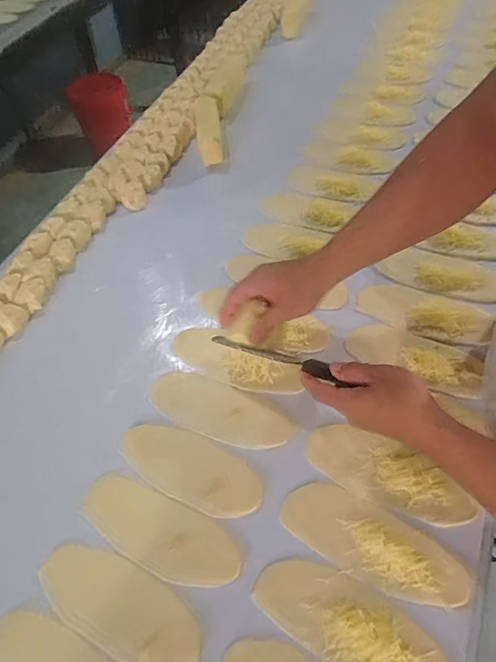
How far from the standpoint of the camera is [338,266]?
0.487 metres

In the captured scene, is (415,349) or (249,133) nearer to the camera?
(415,349)

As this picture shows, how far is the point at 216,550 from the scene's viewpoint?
454 mm

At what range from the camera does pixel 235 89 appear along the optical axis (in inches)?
36.51

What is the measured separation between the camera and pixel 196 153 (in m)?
0.861

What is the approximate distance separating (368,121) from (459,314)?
1.580 ft

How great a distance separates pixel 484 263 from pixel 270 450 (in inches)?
16.38

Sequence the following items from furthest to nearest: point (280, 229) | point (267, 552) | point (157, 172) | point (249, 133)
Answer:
point (249, 133) > point (157, 172) > point (280, 229) > point (267, 552)

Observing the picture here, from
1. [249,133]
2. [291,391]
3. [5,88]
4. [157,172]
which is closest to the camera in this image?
[291,391]

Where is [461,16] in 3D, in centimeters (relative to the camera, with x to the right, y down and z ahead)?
(50.9, -74.9, 101.1)

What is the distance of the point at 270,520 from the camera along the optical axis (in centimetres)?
46.9

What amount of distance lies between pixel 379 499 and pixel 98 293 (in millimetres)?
492

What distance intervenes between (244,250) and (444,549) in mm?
486

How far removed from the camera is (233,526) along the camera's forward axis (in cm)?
46.7

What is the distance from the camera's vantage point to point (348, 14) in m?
1.149

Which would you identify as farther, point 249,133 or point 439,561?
point 249,133

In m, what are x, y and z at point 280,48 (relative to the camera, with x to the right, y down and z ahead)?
(0.082, -0.712, 1.072)

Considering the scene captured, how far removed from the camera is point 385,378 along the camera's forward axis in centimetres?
41.5

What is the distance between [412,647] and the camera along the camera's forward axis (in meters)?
0.391

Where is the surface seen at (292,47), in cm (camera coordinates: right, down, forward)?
(11.4, -72.3, 108.6)

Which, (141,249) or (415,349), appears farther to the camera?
(141,249)

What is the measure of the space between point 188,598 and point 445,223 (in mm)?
478

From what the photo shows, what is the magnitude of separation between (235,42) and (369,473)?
103.1 cm
